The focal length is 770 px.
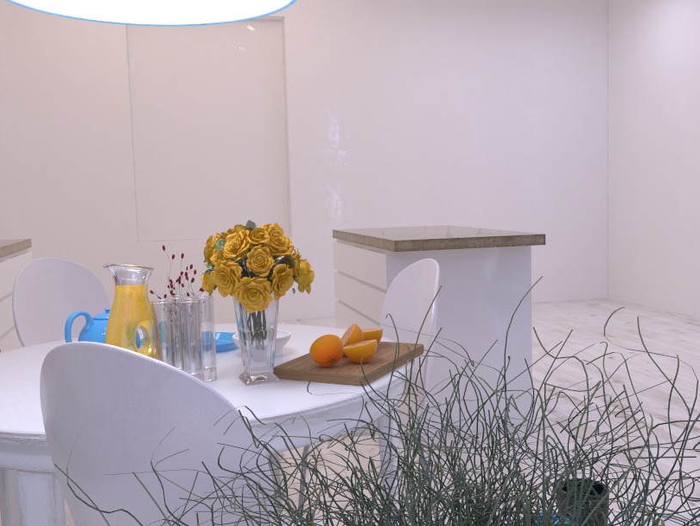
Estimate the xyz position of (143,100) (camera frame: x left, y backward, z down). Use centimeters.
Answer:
(165, -615, -129)

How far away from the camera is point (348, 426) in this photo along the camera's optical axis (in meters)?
1.54

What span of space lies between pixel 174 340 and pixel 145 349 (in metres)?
0.08

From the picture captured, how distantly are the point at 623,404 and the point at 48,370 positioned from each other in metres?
3.09

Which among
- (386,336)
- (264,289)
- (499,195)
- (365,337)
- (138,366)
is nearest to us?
(138,366)

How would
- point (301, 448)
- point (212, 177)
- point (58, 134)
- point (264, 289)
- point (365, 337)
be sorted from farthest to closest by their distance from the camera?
point (212, 177) > point (58, 134) > point (301, 448) > point (365, 337) > point (264, 289)

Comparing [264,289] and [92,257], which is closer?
[264,289]

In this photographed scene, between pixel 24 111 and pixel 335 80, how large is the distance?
2.41 m

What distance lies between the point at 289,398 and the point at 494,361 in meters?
1.93

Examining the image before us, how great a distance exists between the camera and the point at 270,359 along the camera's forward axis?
165 centimetres

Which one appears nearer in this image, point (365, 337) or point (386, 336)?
point (365, 337)

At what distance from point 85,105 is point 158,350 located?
482 cm

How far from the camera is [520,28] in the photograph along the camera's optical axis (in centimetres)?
670

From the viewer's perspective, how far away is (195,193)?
6.30 meters

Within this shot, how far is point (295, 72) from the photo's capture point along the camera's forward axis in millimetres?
6275

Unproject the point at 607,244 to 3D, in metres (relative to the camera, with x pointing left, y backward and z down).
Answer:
(-2.40, -7.07, -0.17)

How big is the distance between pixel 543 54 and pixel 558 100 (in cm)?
43

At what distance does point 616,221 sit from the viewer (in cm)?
691

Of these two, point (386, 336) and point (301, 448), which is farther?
point (301, 448)

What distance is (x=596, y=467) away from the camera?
2804 mm

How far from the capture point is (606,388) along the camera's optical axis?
391 cm

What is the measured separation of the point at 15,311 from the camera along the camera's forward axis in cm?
240

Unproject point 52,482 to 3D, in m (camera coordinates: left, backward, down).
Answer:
(0.53, -1.38, 0.39)
